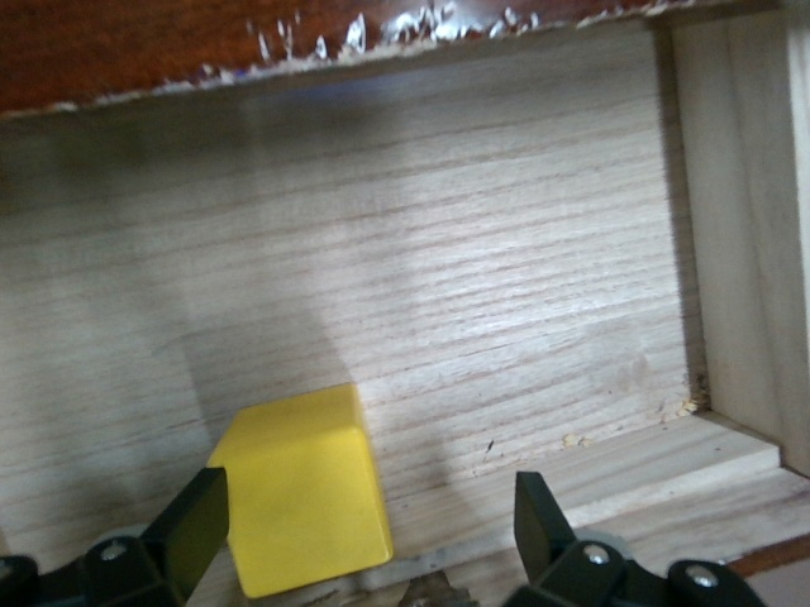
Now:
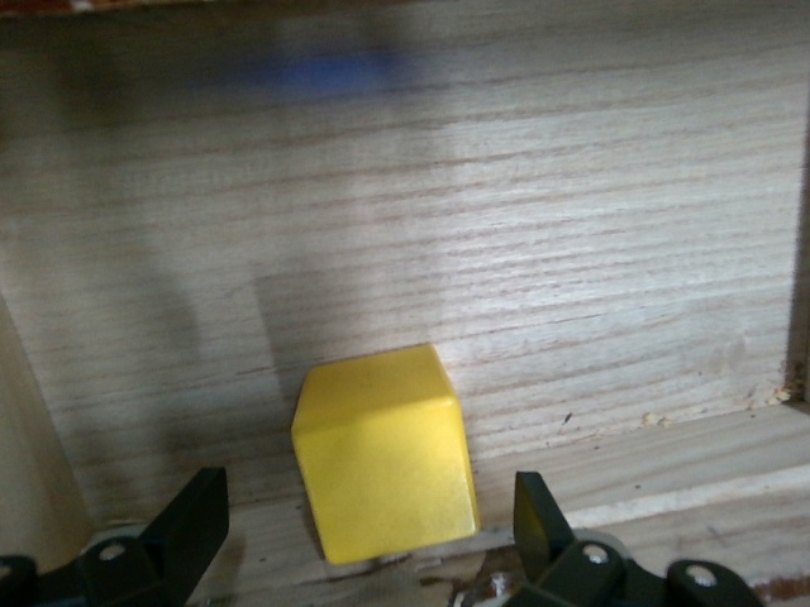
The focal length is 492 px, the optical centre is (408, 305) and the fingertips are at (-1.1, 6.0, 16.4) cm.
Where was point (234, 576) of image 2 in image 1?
out of view
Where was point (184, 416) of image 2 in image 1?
[117, 474]
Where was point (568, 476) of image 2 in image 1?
[490, 501]
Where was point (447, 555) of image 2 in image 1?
[373, 587]
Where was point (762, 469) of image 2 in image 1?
[666, 477]
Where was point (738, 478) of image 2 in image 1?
[643, 487]
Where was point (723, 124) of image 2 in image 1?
[590, 167]
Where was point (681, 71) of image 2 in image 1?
[545, 126]
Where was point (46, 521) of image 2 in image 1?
out of view
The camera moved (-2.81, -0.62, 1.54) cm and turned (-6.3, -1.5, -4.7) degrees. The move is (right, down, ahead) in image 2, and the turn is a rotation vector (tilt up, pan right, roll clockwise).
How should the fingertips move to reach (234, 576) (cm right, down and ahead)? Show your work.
In image 1: out of view, so can't triangulate
Estimated depth ≈ 16.7 cm
Right of the camera = (x - centre x) * depth / focal length = (234 - 408) * 16.7 / 492 = -5.9 cm
Down from the camera = (y - centre y) * depth / focal length = (576 - 305) * 16.7 / 492 = 9.2 cm
From the fingertips = (right, down, depth) - fingertips = (-5.9, 9.2, 16.7) - (-1.1, 6.0, 16.4) = (-4.8, 3.2, 0.3) cm
Between the fingers? no
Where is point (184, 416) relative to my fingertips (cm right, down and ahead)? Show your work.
In image 1: (117, 474)
Lens distortion: small
With the camera's turn undone = (117, 474) rotated by (6.3, 1.5, 4.7) degrees = (132, 391)
Parallax in x = 132 - 184 = -52 px
Pixels from centre = 132 - 408 = -276 px
Depth = (focal length * move right - pixels from centre * move ahead) / parallax = (492 * (-2.81) - (-276) * 1.54) / (-52) = (-1382.52 - (-425.04)) / (-52) = -957.48 / (-52) = 18.4 cm
Right of the camera = (x - centre x) * depth / focal length = (184 - 408) * 18.4 / 492 = -8.4 cm
Down from the camera = (y - centre y) * depth / focal length = (416 - 305) * 18.4 / 492 = 4.2 cm
From the fingertips = (right, down, depth) - fingertips = (-8.4, 4.2, 18.4) - (-1.1, 6.0, 16.4) = (-7.3, -1.8, 2.0) cm
Between the fingers? no
